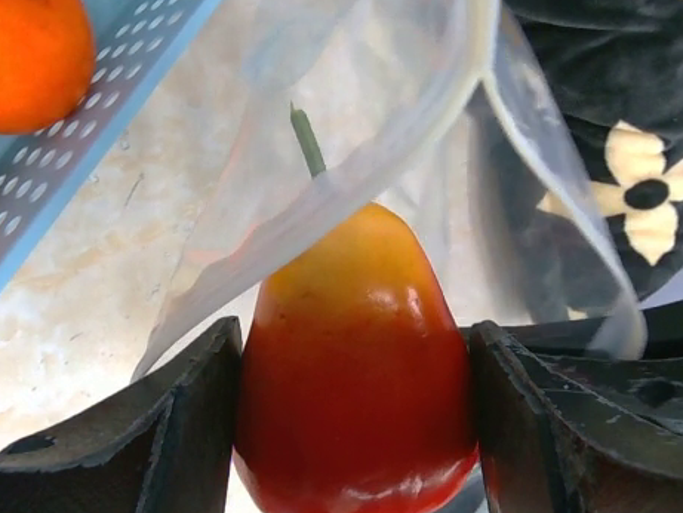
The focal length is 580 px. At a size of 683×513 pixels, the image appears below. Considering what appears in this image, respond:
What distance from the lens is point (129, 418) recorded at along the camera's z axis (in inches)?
3.38

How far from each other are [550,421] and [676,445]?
0.063 feet

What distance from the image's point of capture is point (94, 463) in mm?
67

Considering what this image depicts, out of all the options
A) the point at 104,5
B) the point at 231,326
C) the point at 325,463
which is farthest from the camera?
the point at 104,5

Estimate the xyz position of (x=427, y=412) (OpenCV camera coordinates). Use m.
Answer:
(0.018, 0.033, 0.121)

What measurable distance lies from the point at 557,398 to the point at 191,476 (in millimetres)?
65

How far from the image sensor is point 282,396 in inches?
4.81

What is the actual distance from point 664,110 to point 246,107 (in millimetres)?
313

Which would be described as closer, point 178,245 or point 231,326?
point 231,326

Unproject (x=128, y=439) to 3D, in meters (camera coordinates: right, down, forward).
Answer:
(-0.029, 0.024, 0.078)

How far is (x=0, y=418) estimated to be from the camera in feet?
0.903

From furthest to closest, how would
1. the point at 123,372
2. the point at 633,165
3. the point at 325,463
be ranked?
1. the point at 633,165
2. the point at 123,372
3. the point at 325,463

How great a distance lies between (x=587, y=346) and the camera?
0.152 meters

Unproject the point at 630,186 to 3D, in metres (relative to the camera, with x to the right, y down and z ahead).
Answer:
(0.238, -0.058, 0.469)

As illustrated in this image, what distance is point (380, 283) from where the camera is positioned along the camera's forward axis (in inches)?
4.96

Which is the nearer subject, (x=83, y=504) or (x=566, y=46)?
(x=83, y=504)

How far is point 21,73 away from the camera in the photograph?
0.202 m

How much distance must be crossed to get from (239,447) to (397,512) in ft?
0.124

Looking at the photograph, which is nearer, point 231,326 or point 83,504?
point 83,504

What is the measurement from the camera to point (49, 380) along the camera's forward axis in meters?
0.289

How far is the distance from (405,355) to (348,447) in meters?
0.022

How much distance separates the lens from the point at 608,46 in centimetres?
40.5
